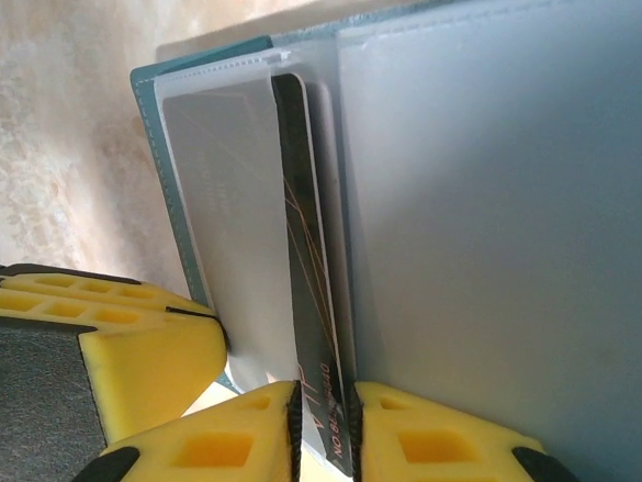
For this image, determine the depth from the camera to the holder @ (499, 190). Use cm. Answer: The camera is 5.6 cm from the holder @ (499, 190).
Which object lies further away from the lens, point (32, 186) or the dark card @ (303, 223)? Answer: The farther one is point (32, 186).
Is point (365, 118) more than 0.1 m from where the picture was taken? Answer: no
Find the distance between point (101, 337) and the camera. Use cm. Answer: That's 9.6 cm.
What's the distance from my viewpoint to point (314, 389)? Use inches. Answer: 3.8 in from the camera.
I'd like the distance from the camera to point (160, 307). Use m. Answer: Roughly 0.127 m from the viewpoint.
